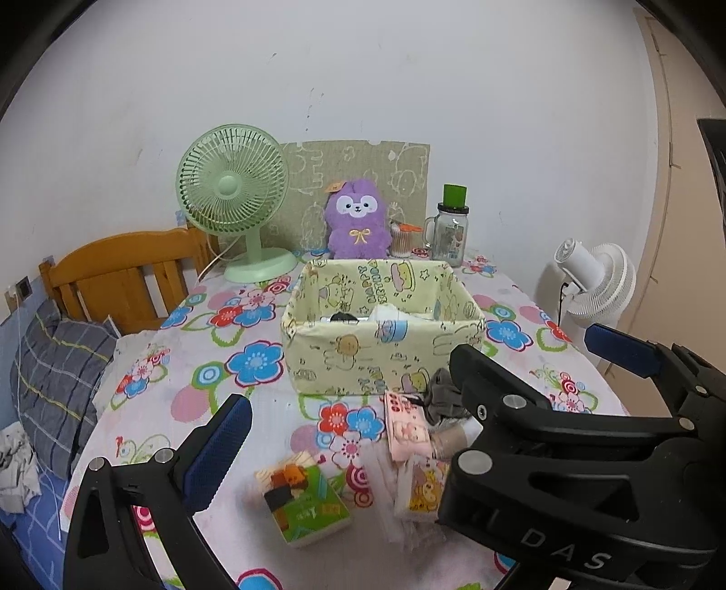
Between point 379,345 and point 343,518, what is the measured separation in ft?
0.499

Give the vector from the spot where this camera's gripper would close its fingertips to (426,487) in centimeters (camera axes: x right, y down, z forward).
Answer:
(4.2, 8.3, 3.4)

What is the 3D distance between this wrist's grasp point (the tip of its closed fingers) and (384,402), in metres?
0.171

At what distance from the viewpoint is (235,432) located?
3.65 inches

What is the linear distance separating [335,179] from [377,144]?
0.449 ft

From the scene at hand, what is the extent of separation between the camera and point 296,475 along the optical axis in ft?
0.629

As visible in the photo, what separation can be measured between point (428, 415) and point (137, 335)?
69.2 cm

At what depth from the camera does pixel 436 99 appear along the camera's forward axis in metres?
0.518

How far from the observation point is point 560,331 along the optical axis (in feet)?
1.311

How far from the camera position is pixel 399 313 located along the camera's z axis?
35.1 cm

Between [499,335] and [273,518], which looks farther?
[499,335]

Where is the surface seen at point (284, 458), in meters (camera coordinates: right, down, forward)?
(-0.076, 0.131, 0.228)

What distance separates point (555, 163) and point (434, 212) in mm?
443

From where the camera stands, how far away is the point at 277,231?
67.3 centimetres

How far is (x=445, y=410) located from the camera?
9.86 inches

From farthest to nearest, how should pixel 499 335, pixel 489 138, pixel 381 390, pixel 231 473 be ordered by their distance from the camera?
pixel 489 138, pixel 499 335, pixel 381 390, pixel 231 473

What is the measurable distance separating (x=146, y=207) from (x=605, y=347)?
0.947 metres

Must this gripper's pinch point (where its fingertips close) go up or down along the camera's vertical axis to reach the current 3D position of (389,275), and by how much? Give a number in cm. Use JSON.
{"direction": "up", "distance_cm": 9.2}

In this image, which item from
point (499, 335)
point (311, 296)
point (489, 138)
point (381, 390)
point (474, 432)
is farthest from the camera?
point (489, 138)

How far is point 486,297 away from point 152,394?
1.865 feet

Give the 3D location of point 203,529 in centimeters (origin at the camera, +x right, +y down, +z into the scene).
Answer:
(-13.6, 17.8, 15.3)

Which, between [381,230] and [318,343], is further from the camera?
[381,230]

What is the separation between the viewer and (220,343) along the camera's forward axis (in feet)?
1.214

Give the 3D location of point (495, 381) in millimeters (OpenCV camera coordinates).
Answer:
(43, 22, 85)

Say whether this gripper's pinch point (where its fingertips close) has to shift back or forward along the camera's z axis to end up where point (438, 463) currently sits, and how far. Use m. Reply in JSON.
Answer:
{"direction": "forward", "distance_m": 0.058}

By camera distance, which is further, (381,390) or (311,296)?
(311,296)

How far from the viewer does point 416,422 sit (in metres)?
0.249
